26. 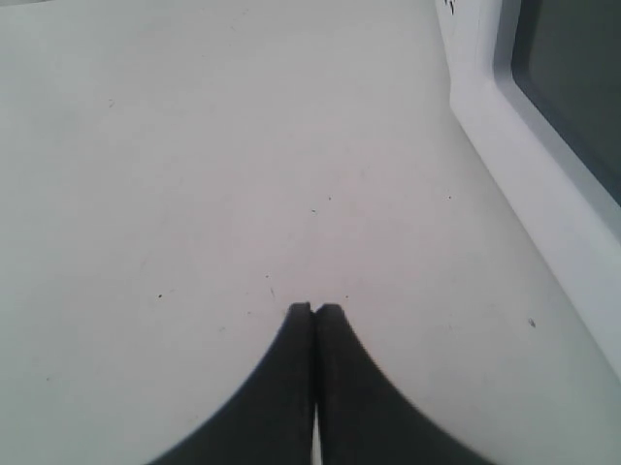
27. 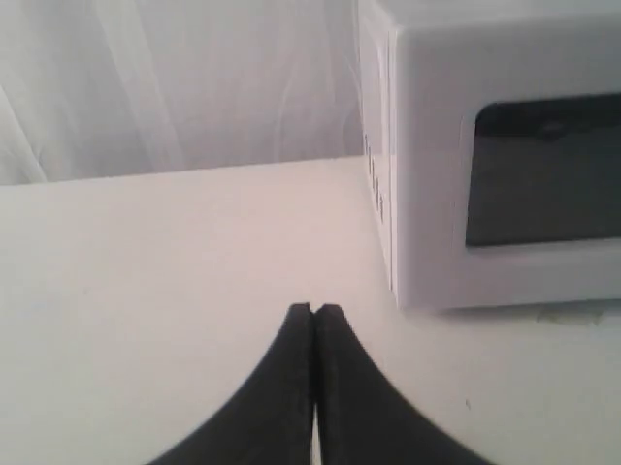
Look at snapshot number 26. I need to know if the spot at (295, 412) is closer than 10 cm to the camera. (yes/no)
yes
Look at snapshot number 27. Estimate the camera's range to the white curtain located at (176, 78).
approximately 67.0 cm
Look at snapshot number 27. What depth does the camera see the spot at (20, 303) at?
approximately 49.7 cm
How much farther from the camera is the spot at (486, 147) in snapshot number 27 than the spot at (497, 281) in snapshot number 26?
6.0 cm
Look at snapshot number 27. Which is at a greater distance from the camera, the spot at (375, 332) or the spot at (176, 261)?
the spot at (176, 261)
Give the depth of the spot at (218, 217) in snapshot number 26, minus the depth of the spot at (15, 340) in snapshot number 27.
-10.7 cm
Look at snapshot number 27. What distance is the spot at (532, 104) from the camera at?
approximately 31.7 cm
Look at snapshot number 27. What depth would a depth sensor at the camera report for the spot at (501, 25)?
approximately 28.4 cm
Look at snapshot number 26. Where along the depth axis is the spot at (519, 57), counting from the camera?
approximately 30.6 cm
